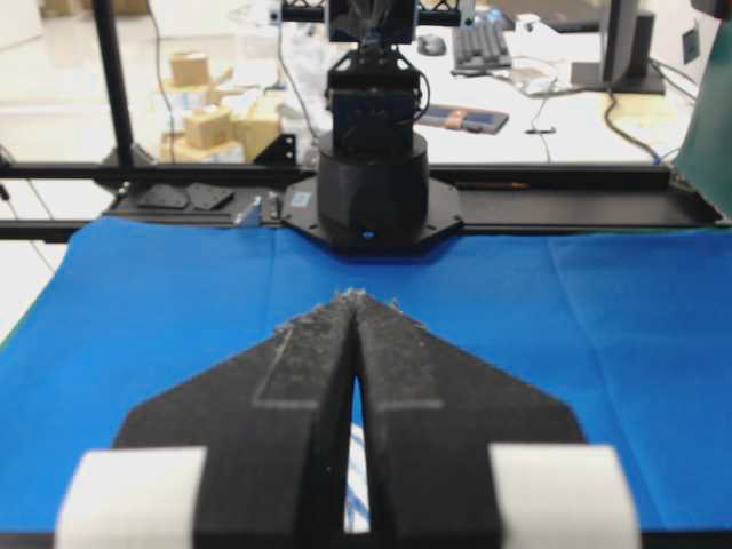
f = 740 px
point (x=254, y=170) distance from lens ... 37.9 inches
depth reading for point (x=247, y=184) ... 37.8 inches
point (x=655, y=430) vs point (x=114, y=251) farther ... point (x=114, y=251)
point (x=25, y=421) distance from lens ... 22.8 inches
